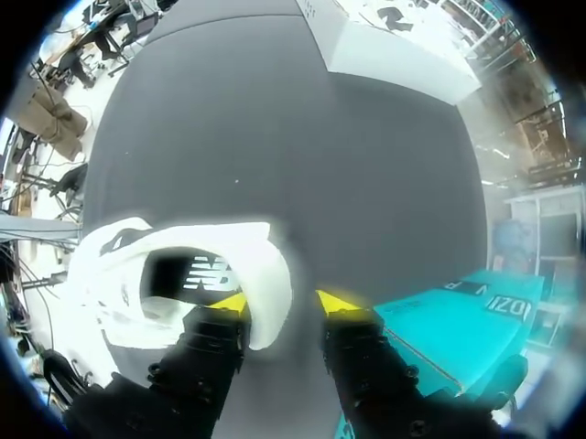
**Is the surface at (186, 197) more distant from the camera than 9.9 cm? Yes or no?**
Yes.

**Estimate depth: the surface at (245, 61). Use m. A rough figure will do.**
0.20 m.

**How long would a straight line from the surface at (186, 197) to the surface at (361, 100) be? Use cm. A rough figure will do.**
25 cm.

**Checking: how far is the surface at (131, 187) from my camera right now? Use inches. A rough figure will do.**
7 in.

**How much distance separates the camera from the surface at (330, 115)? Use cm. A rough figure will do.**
20 cm.

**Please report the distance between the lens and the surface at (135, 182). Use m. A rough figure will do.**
0.19 m.

